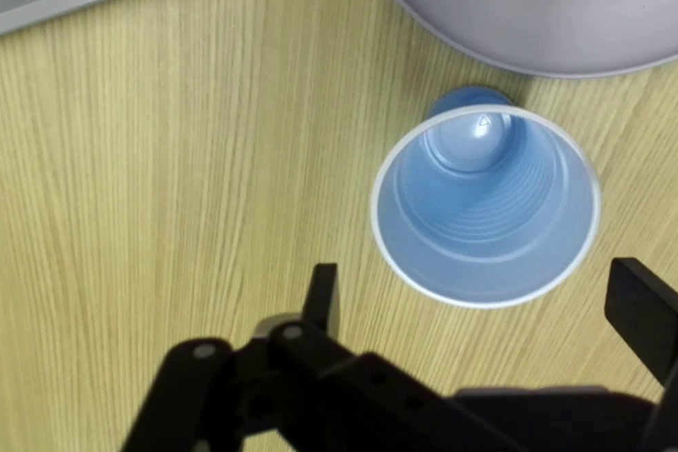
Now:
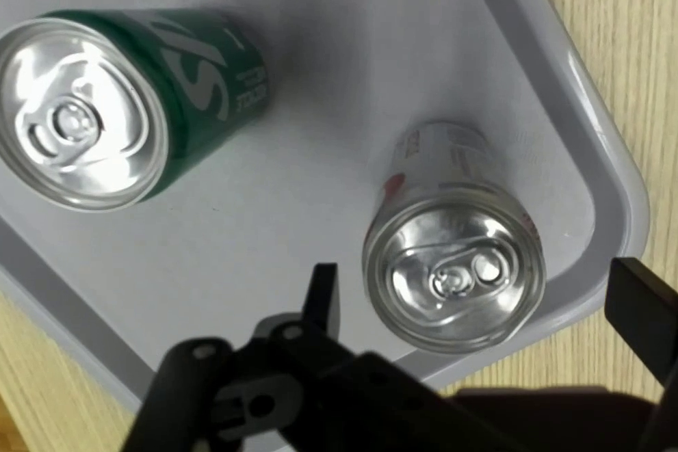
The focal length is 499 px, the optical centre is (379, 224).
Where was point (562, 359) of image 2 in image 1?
[172, 44]
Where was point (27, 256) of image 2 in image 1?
out of view
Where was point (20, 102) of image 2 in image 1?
out of view
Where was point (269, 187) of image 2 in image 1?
out of view
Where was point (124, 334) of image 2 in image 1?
out of view
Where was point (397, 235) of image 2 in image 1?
out of view
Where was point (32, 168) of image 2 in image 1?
out of view
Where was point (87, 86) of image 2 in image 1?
out of view
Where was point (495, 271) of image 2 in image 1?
out of view
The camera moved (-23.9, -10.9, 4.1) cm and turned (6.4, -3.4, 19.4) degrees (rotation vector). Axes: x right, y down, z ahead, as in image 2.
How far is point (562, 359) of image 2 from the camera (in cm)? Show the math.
In image 1: (172, 44)
Lens distortion: small
Corrected for the turn = (172, 44) rotated by (-6.4, 3.4, -19.4) degrees = (174, 177)
Parallax in x = 174 − 562 = -388 px
Pixels from centre = 174 − 379 = -205 px
Depth = (focal length × move right − pixels from centre × move ahead) ÷ parallax = (499 × (-23.9) − (-205) × 4.1) ÷ (-388) = (-11926.1 − (-840.5)) ÷ (-388) = -11085.6 ÷ (-388) = 28.6 cm
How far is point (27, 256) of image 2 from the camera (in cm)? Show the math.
In image 1: out of view, so can't triangulate
Depth ≈ 27.3 cm
